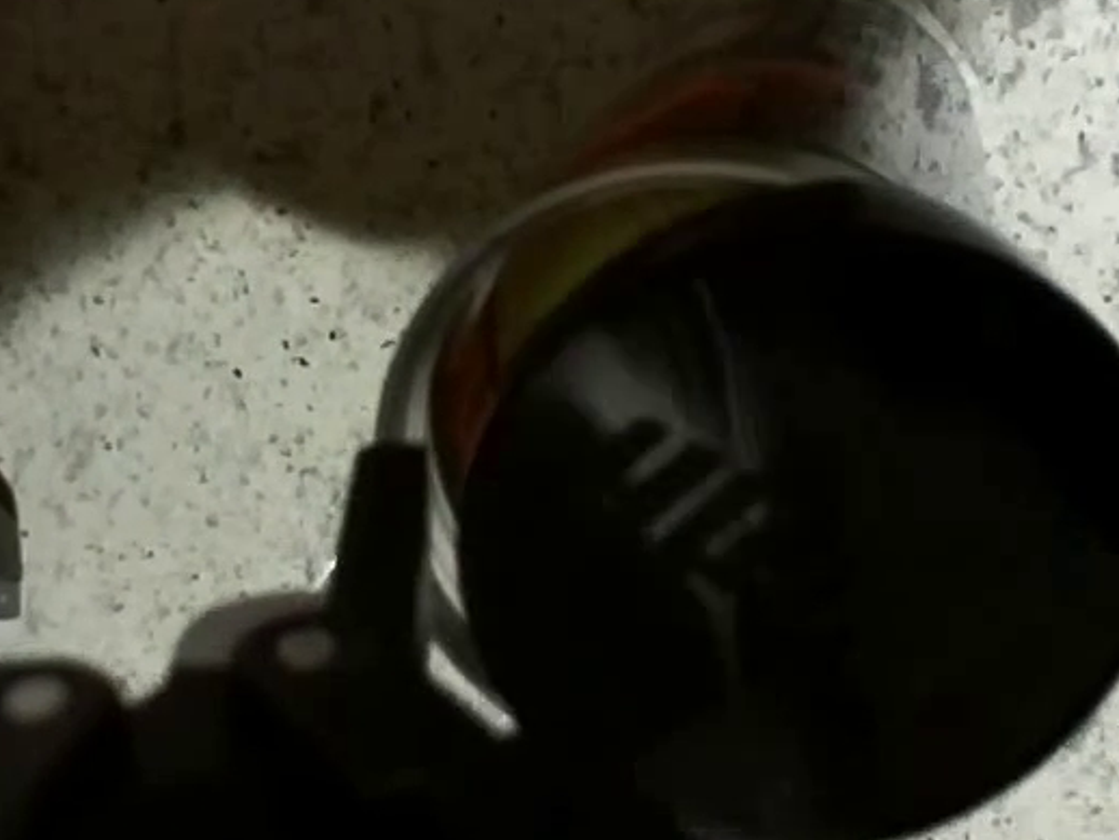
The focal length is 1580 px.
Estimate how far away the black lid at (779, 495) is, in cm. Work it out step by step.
Actual span ≈ 6.8 cm
Endpoints: (524, 354), (1113, 680)
Span in pixels = √((1113 − 524)² + (680 − 354)²) = 673 px
Depth = focal length × actual span ÷ span in pixels = 1580 × 6.8 ÷ 673 = 16.0 cm
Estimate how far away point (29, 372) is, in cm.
44.7
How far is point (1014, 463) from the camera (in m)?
0.156
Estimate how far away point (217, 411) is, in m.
0.436
